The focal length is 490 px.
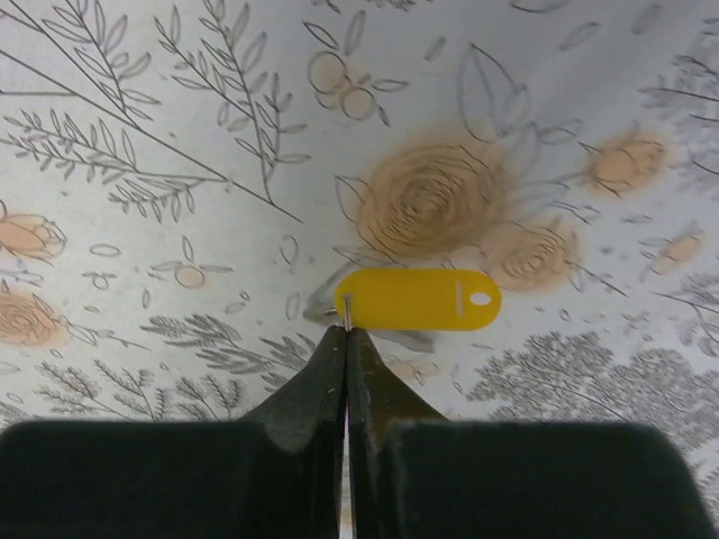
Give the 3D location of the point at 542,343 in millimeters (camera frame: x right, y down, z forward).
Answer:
(71, 29, 189)

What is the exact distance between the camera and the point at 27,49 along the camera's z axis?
0.105 m

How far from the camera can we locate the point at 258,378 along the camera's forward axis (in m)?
0.191

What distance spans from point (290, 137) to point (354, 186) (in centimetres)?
2.3

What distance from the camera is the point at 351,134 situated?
12.5 centimetres

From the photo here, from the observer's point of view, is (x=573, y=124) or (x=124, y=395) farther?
(x=124, y=395)

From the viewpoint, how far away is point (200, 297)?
159 millimetres

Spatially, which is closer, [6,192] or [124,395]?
[6,192]

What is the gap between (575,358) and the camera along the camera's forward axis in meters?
0.198

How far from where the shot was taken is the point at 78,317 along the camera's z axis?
16.0cm

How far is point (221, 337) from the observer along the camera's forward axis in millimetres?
173

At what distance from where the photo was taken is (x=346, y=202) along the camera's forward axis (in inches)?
5.47

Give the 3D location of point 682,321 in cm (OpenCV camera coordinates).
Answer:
(12.4, 2.0, 18.8)

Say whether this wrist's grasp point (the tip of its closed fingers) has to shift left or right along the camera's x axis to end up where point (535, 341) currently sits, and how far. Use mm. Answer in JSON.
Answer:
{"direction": "right", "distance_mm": 72}

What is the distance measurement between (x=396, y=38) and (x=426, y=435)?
0.330ft

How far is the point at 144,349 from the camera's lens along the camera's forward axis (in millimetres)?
174

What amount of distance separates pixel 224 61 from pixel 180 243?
5.6 centimetres

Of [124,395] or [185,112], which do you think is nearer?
[185,112]

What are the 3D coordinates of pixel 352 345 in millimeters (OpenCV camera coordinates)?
(-2, 19, 123)

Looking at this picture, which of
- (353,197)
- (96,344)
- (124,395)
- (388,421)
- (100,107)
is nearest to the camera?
(388,421)

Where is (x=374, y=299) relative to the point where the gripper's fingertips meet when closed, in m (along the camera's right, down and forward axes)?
(0.009, -0.011, 0.002)

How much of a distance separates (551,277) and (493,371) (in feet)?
0.171

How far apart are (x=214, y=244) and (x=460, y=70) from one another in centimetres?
8.4

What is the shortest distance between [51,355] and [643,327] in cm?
22.1

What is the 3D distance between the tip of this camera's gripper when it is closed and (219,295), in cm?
4.5

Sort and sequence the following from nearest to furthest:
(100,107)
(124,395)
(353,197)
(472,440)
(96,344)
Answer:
(472,440)
(100,107)
(353,197)
(96,344)
(124,395)

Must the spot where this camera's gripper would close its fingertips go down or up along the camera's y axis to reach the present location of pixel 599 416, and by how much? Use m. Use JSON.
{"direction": "down", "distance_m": 0.049}
